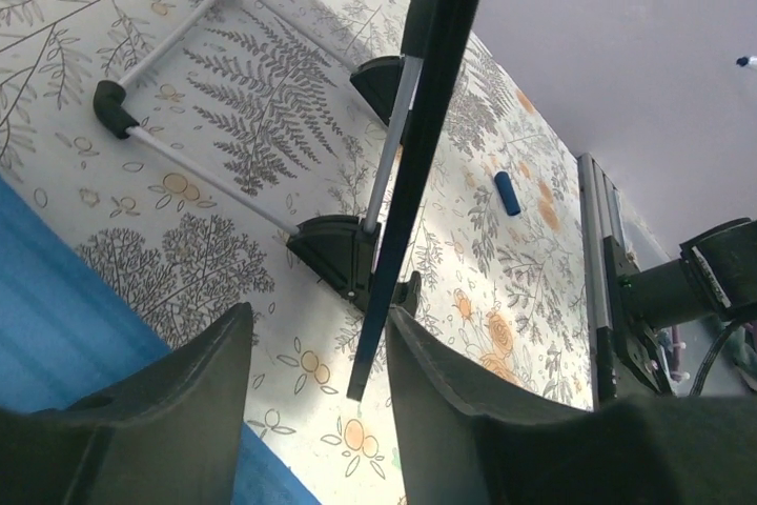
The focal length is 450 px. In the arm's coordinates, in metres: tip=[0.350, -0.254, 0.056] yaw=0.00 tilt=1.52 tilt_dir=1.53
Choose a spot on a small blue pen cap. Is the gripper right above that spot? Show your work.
Small blue pen cap: pixel (503, 179)
Going straight down, the gripper lands at: (250, 361)
Gap right in the picture ≈ 0.233 m
Gap up in the picture ≈ 0.235 m
Picture right, in the arm's axes = (cos(yaw), sin(yaw)) = (cos(0.00), sin(0.00)) = (1.000, 0.000)
Picture up, in the arm's axes = (-sin(yaw), cos(yaw)) = (0.000, 1.000)
Move = gap right * picture right + gap up * picture up = 0.233 * (1.000, 0.000) + 0.235 * (0.000, 1.000) = (0.233, 0.235) m
New position = tip + move = (0.350, -0.254) + (0.233, 0.235) = (0.583, -0.019) m
Distance to move = sqrt(0.233^2 + 0.235^2) = 0.331 m
Lined up (within 0.02 m)? 0.331 >= 0.02, so no
